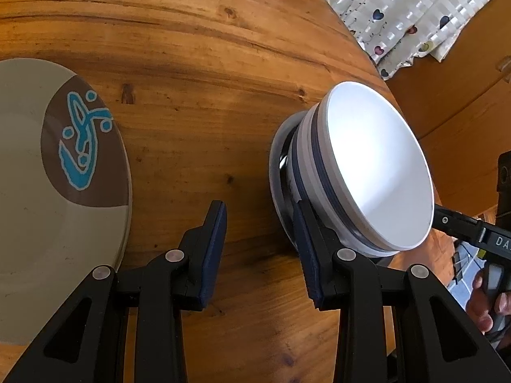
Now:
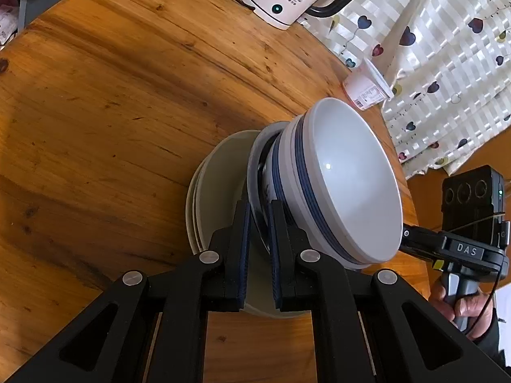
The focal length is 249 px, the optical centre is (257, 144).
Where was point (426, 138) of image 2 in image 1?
[400, 24]
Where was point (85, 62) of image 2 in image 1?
out of view
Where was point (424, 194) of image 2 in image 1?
[416, 91]
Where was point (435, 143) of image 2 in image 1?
[412, 27]
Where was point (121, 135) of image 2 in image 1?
out of view
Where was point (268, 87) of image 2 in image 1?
[80, 6]
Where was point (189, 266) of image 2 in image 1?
on the gripper
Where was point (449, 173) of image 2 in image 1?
[438, 59]
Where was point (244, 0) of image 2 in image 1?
out of view
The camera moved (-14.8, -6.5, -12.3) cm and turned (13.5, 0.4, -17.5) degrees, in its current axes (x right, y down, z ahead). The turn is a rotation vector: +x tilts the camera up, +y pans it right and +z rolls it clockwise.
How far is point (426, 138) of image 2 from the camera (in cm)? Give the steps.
Match in image 1: (400, 24)
Lens distortion: too large to triangulate
Depth by eye ≈ 97.3 cm
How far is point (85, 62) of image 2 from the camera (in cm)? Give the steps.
Match in image 1: out of view, so can't triangulate
Depth by eye ≈ 16.3 cm
